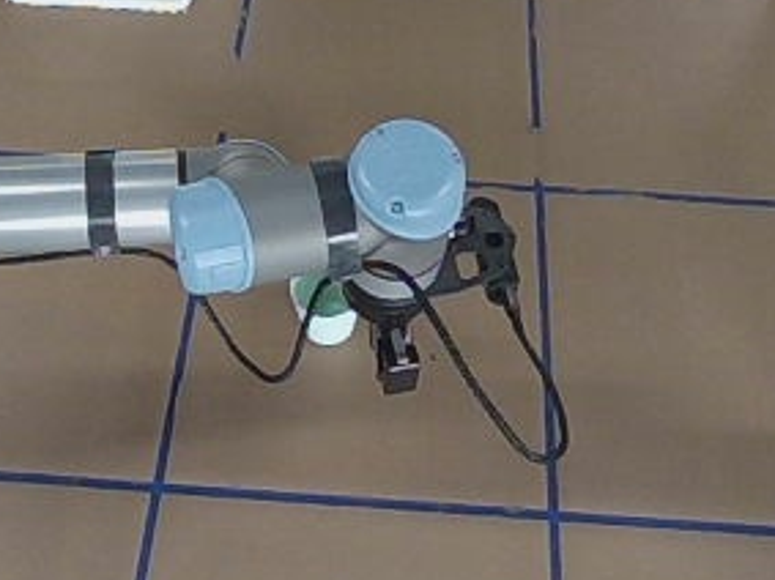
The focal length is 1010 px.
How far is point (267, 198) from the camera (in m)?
0.650
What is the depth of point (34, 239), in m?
0.753
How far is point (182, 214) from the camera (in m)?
0.647
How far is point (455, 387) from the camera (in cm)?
108.5
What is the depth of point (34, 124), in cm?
130.0
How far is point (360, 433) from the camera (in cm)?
105.6
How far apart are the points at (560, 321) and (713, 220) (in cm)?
24.3
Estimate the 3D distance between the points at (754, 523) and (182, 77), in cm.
86.1
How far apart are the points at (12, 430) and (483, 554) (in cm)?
49.9
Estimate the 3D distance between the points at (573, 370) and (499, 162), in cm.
29.0
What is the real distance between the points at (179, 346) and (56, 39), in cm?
51.1
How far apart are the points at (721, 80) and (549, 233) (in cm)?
35.6
